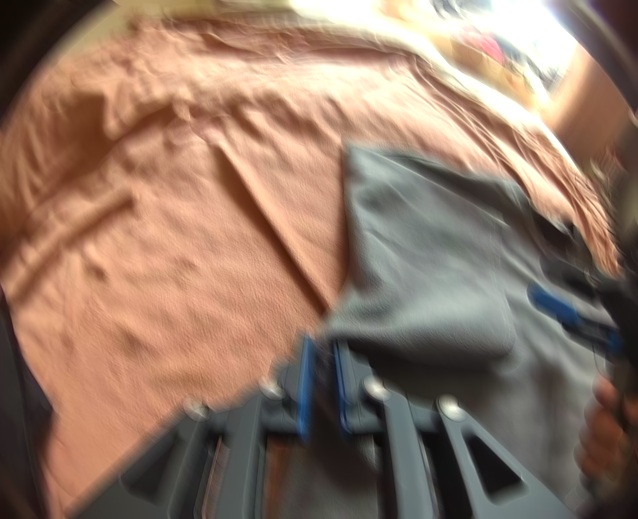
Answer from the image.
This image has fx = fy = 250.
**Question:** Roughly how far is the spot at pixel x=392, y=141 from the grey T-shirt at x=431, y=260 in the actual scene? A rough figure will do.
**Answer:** around 15 cm

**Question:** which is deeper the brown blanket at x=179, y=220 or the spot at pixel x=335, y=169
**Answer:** the spot at pixel x=335, y=169

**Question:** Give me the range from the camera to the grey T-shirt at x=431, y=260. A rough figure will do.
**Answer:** around 17 cm

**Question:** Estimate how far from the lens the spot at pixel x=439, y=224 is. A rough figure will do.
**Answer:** around 19 cm

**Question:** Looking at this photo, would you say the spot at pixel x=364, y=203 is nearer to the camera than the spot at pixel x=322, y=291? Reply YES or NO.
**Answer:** NO

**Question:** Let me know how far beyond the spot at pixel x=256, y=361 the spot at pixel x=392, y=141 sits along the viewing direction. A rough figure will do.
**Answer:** around 11 cm

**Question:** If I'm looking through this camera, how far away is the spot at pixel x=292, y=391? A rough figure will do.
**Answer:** around 8 cm

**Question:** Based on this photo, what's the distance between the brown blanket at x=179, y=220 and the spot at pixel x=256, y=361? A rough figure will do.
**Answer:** around 13 cm

